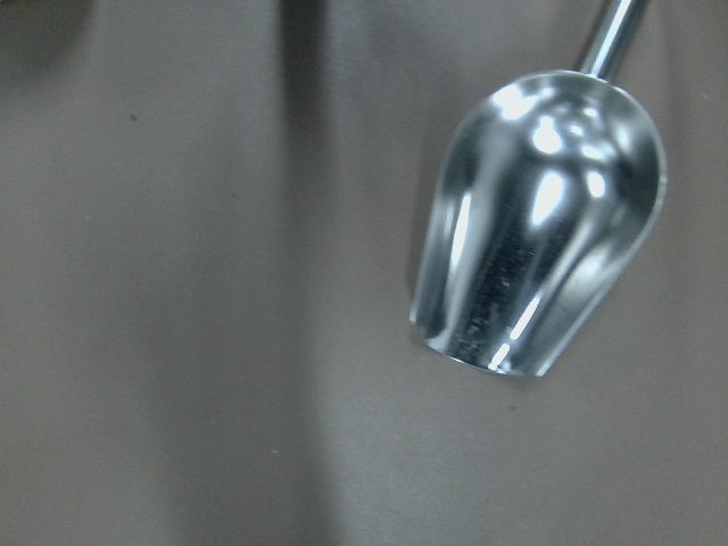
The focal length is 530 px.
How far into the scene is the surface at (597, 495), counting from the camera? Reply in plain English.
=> The surface at (597, 495) appears at a camera distance of 11.3 in.
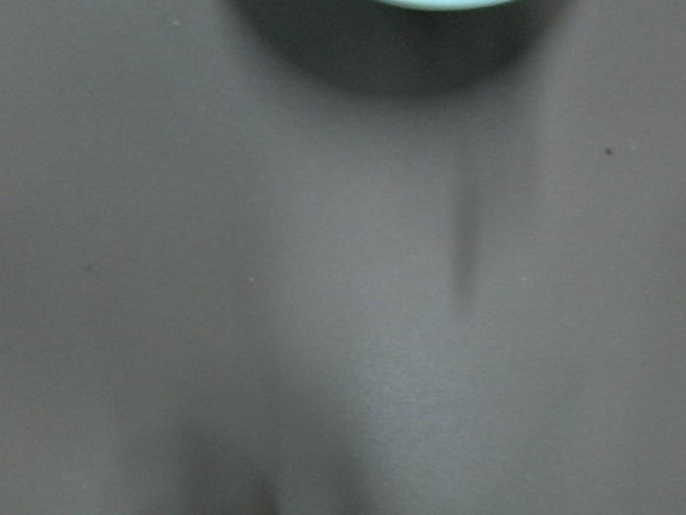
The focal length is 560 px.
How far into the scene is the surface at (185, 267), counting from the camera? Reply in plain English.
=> The surface at (185, 267) appears at a camera distance of 8.7 in.
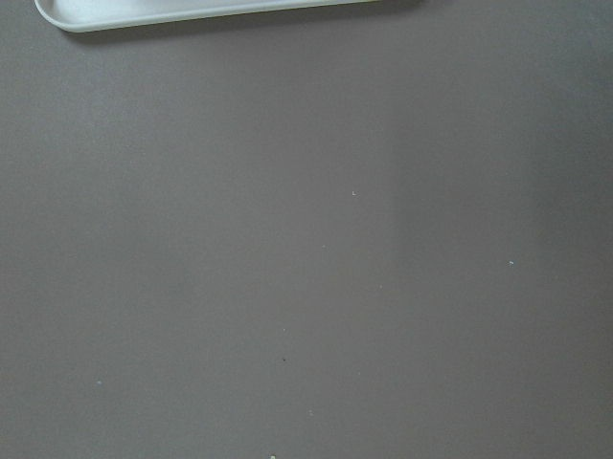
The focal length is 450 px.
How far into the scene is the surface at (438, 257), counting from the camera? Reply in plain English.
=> The surface at (438, 257) appears at a camera distance of 11.9 in.
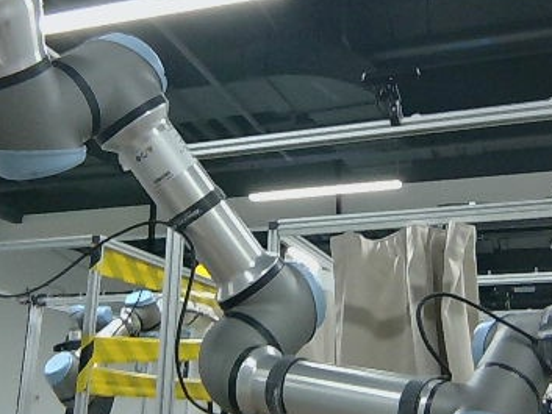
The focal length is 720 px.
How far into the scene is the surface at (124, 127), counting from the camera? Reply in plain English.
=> The surface at (124, 127) appears at a camera distance of 38.1 in.
